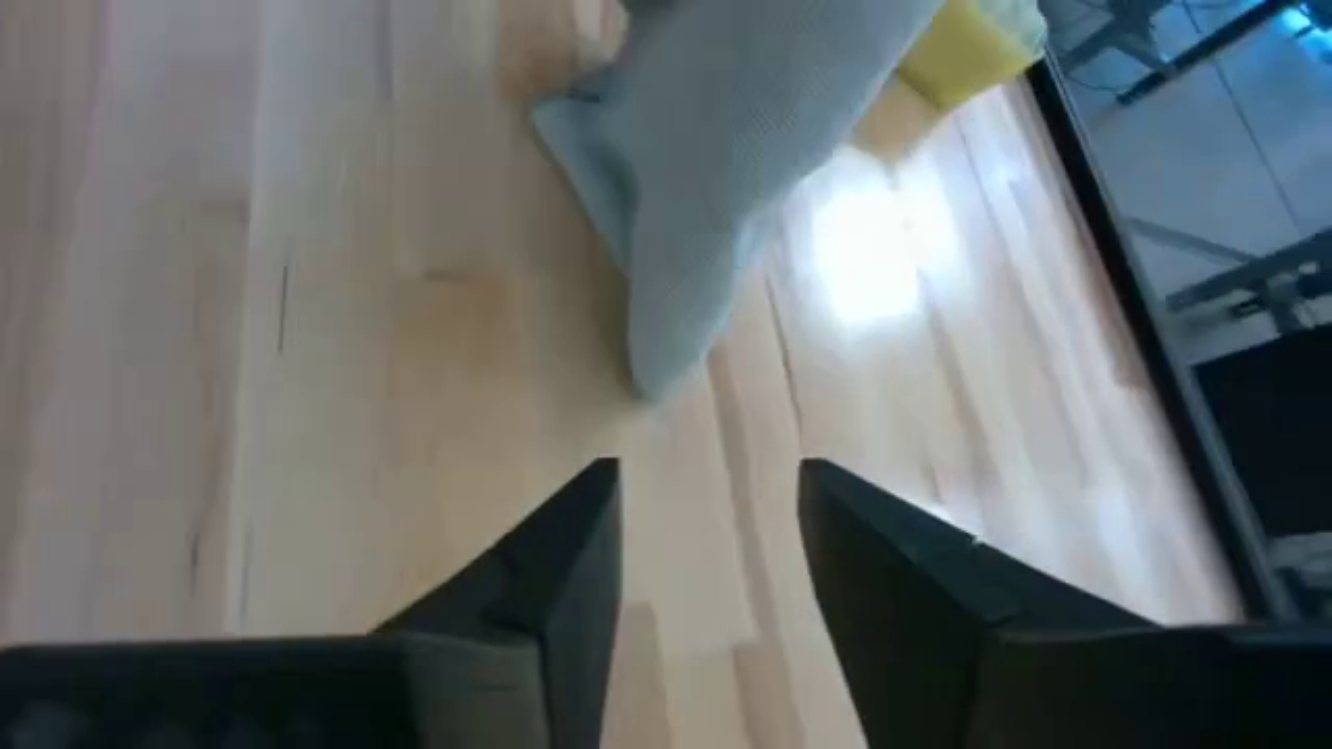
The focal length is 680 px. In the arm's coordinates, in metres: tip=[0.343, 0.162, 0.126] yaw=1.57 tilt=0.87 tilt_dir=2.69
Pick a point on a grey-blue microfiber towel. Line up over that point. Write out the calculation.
Grey-blue microfiber towel: at (692, 132)
Going straight down, the gripper lands at: (503, 576)
Offset right in the image ≈ 0.038 m
Offset up in the image ≈ 0.152 m
Image right, in the arm's axes = (cos(yaw), sin(yaw)) = (cos(1.57), sin(1.57)) = (0.001, 1.000)
Image up, in the arm's axes = (-sin(yaw), cos(yaw)) = (-1.000, 0.001)
Move = offset right * image right + offset up * image up = 0.038 * (0.001, 1.000) + 0.152 * (-1.000, 0.001) = (-0.152, 0.038) m
Goal = tip + move = (0.343, 0.162) + (-0.152, 0.038) = (0.191, 0.200) m
Length of the move = sqrt((-0.152)^2 + 0.038^2) = 0.157 m
Lined up before the move (within 0.02 m)? 0.157 >= 0.02, so no
